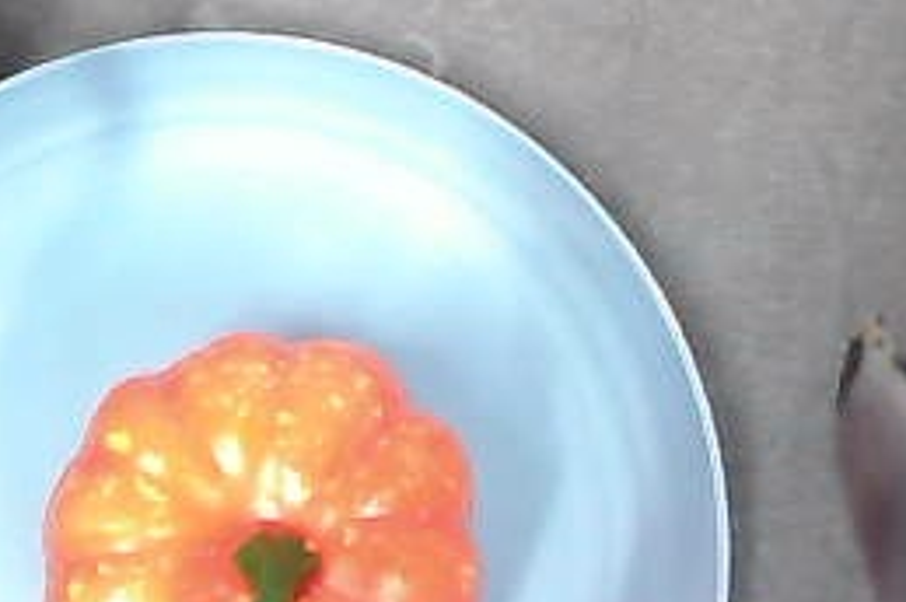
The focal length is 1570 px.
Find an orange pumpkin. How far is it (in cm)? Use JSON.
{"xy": [260, 551], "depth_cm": 26.1}
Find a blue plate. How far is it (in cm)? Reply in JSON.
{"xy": [145, 201], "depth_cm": 34.9}
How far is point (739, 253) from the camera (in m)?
0.343
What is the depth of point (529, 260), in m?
0.334
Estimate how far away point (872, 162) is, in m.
0.350
